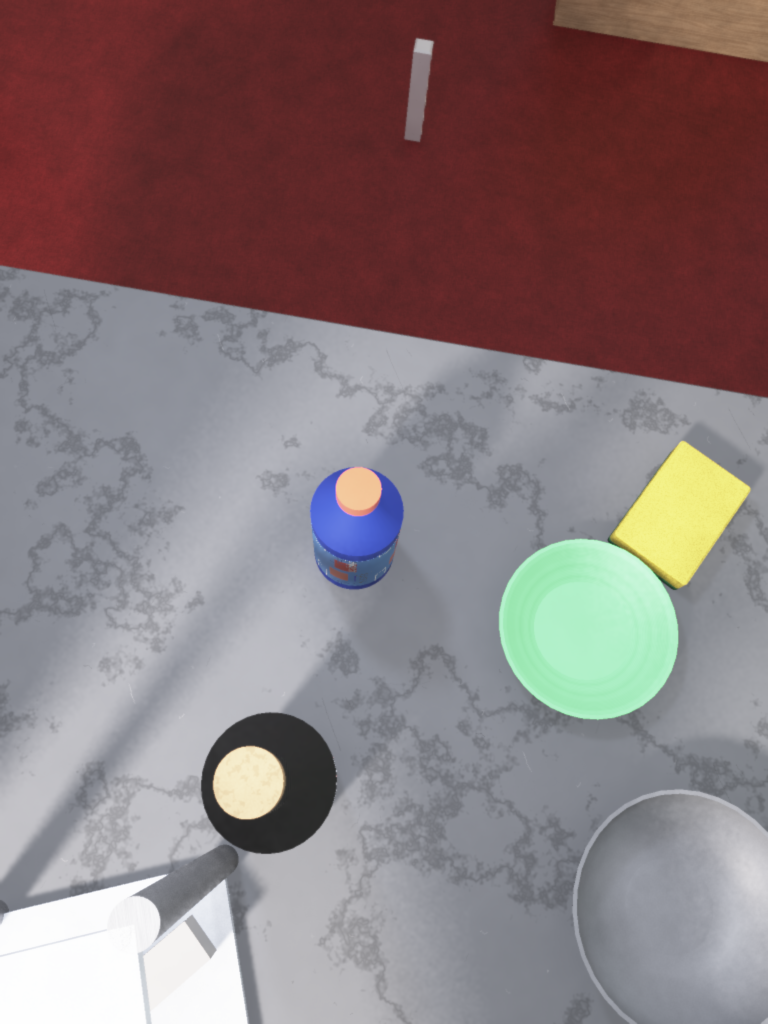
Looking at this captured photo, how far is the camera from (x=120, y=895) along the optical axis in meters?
0.612

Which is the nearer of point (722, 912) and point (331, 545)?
point (331, 545)

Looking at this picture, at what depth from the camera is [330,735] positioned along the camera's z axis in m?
0.663

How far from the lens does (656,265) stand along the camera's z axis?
186.1 cm

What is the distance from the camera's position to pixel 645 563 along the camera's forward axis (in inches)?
27.81

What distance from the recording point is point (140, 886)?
0.614 m

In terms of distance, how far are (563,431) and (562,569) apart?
0.130 m

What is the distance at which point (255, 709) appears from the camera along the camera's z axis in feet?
2.185

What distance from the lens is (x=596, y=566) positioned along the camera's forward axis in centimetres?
70.4

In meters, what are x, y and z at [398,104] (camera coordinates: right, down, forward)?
(0.034, -0.946, 1.957)

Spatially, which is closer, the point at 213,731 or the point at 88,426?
the point at 213,731

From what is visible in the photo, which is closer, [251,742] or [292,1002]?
[251,742]

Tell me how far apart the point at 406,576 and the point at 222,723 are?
0.189m

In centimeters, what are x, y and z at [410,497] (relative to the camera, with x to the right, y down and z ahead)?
(2.3, -1.2, 72.6)

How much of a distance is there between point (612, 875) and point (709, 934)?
0.082 meters

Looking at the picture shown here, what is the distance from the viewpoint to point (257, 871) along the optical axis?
24.83 inches

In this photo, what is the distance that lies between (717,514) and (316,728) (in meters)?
0.377
